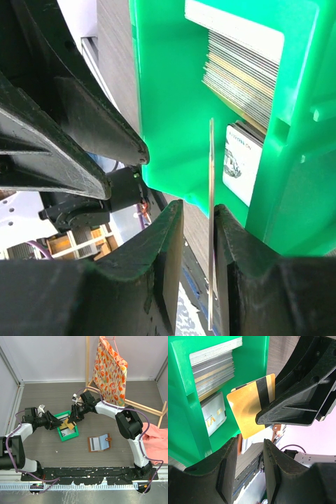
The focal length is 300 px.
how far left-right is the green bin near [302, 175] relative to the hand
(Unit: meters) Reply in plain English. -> Close to 0.038 metres right.
